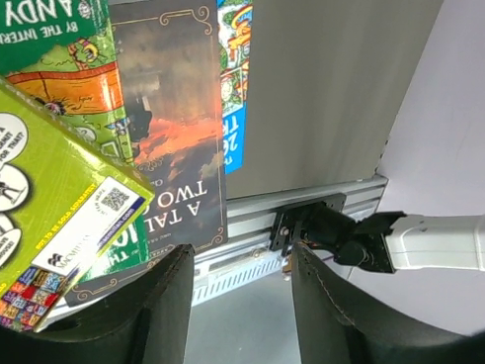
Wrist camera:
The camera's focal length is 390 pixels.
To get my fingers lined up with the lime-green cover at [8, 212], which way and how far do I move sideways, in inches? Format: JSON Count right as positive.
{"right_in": -4.7}

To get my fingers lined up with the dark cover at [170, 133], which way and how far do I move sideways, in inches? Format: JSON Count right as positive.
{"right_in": -2.0}

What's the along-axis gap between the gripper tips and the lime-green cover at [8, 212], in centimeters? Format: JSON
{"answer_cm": 3.8}

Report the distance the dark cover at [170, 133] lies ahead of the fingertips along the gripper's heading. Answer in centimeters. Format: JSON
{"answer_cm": 13.0}

